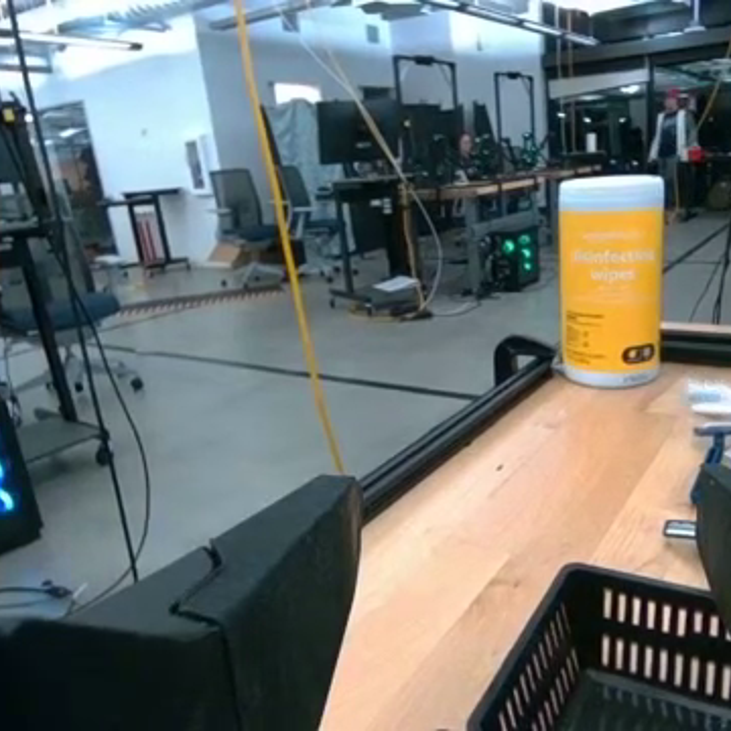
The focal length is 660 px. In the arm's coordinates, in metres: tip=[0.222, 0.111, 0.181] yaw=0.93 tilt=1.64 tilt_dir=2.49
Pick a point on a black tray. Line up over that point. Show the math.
Black tray: pixel (620, 662)
Going straight down, the gripper lands: below the picture
Error right in the picture: about 0.047 m
Error up in the picture: about 0.161 m
Picture right, in the arm's axes = (cos(yaw), sin(yaw)) = (cos(0.93), sin(0.93)) = (0.598, 0.802)
Picture up, in the arm's axes = (-sin(yaw), cos(yaw)) = (-0.802, 0.598)
Move = error right * picture right + error up * picture up = 0.047 * (0.598, 0.802) + 0.161 * (-0.802, 0.598) = (-0.101, 0.134) m
Goal = tip + move = (0.222, 0.111) + (-0.101, 0.134) = (0.121, 0.245) m
Distance to move = sqrt((-0.101)^2 + 0.134^2) = 0.168 m
Lined up before moving (within 0.02 m)? 0.168 >= 0.02, so no
